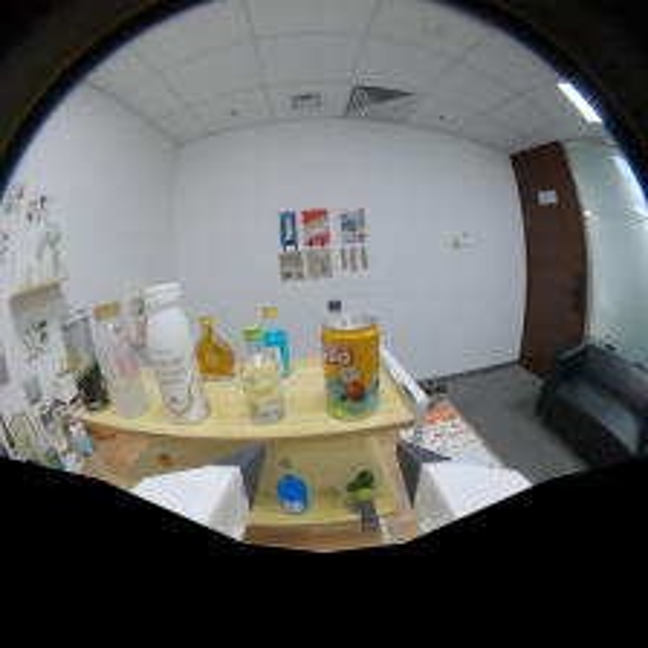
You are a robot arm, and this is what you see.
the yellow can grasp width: 47mm.
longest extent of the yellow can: 99mm.
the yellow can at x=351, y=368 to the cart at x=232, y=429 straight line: 134mm.
